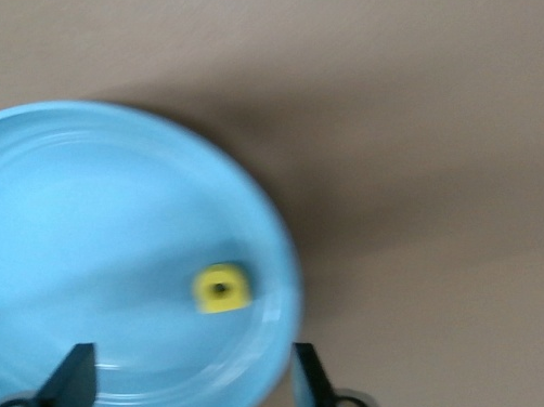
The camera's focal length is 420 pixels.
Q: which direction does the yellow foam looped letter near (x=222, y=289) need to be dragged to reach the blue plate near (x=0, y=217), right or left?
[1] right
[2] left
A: [2]
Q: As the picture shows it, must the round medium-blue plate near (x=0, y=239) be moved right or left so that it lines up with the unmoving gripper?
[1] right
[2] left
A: [1]
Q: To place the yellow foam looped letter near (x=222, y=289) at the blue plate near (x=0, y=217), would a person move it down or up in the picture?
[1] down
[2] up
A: [2]
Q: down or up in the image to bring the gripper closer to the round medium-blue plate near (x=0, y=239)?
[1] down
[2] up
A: [2]
